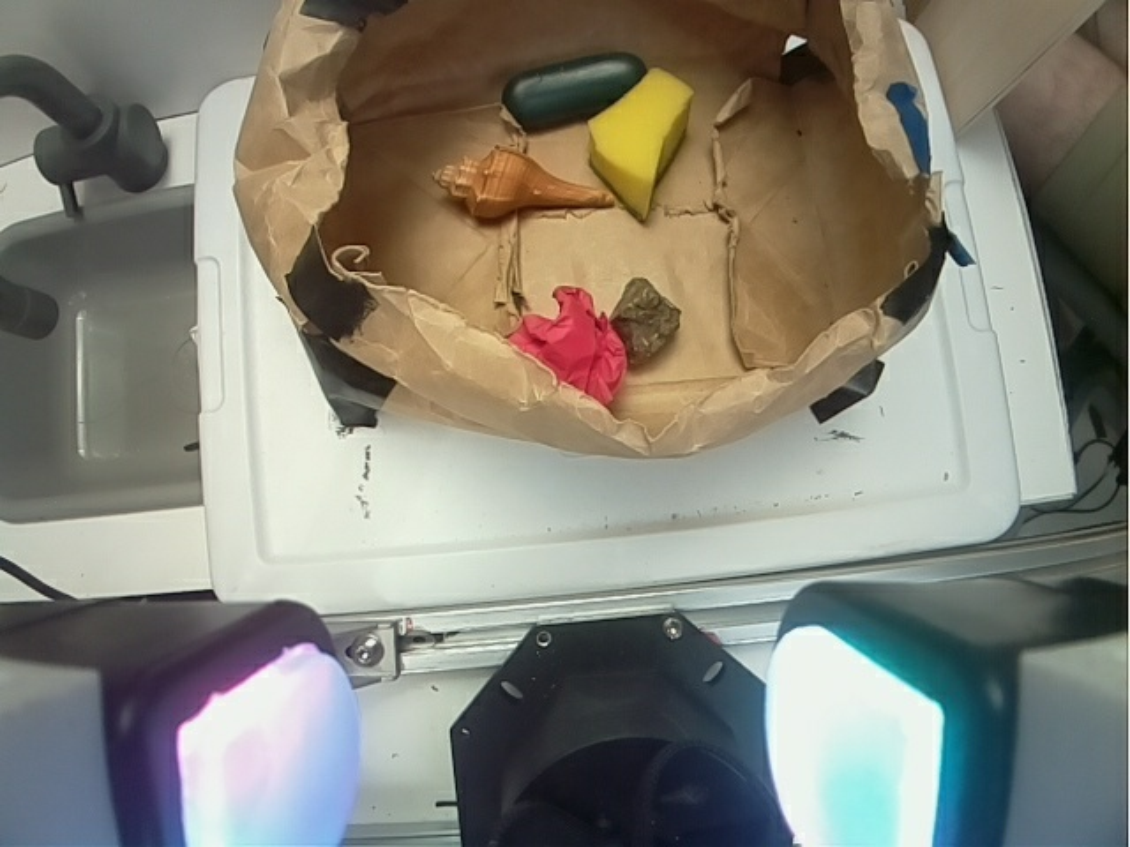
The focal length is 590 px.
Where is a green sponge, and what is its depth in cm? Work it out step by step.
Location: (641, 140)
Edge pixels: (609, 188), (663, 69)
Apparent span = √((663 - 609)² + (188 - 69)²) = 131 px
Physical span ≈ 6.2 cm
Distance = focal length · physical span / apparent span = 590 · 6.2 / 131 = 27.9 cm
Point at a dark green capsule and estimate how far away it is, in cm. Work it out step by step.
Location: (576, 89)
Edge pixels: (505, 108), (645, 73)
Apparent span = √((645 - 505)² + (108 - 73)²) = 144 px
Physical span ≈ 7.2 cm
Distance = focal length · physical span / apparent span = 590 · 7.2 / 144 = 29.5 cm
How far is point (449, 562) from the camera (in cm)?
28.6
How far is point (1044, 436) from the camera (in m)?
0.283
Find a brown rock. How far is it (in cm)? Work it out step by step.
Location: (648, 318)
Edge pixels: (618, 301), (665, 348)
Apparent span = √((665 - 618)² + (348 - 301)²) = 66 px
Physical span ≈ 3.0 cm
Distance = focal length · physical span / apparent span = 590 · 3.0 / 66 = 26.8 cm
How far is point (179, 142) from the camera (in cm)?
32.8
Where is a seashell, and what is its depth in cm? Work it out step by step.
Location: (518, 184)
Edge pixels: (520, 152), (525, 206)
Apparent span = √((525 - 520)² + (206 - 152)²) = 54 px
Physical span ≈ 2.5 cm
Distance = focal length · physical span / apparent span = 590 · 2.5 / 54 = 27.3 cm
